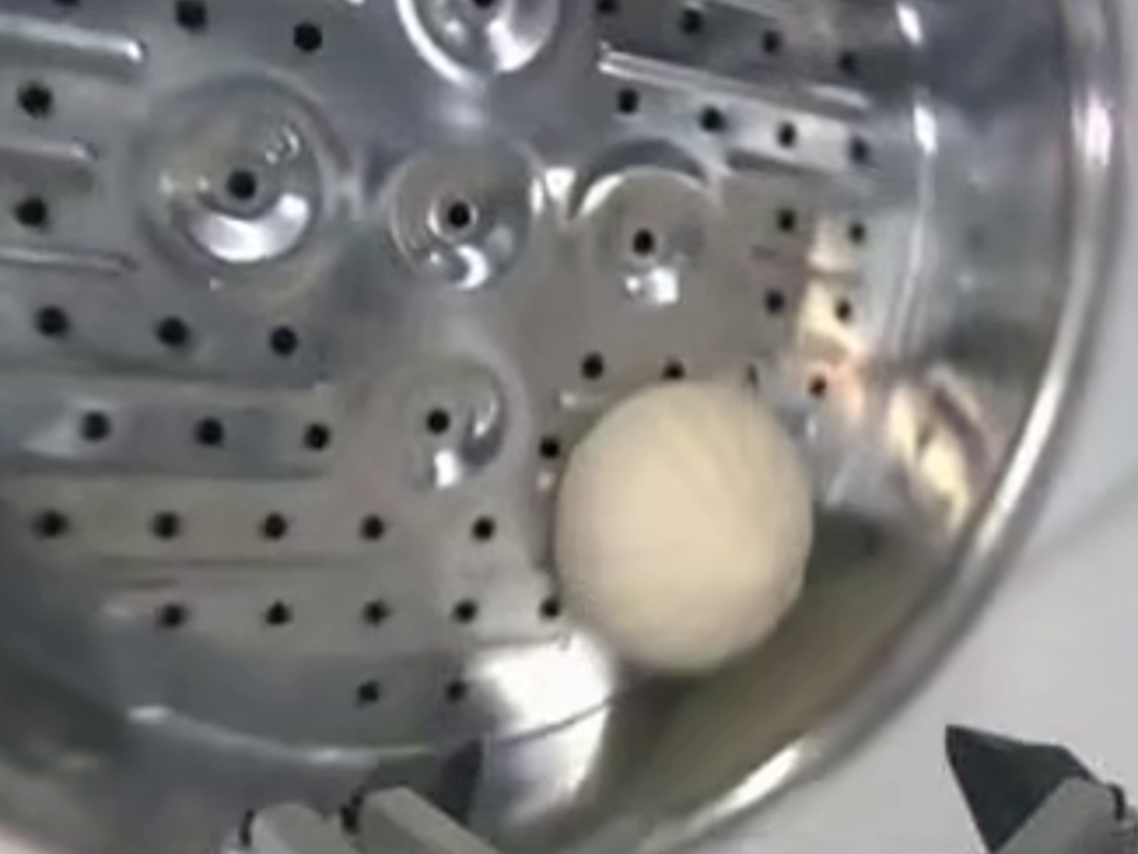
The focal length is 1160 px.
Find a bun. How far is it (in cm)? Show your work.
Location: (684, 523)
Edges: (682, 379), (682, 673)
Size in the image = 673 - 379 = 294 px
True size ≈ 7.5 cm
Depth = focal length × true size / size in the image = 1160 × 7.5 / 294 = 29.6 cm
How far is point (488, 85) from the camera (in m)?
0.273
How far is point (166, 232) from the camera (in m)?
0.252
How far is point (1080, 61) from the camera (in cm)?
26.9
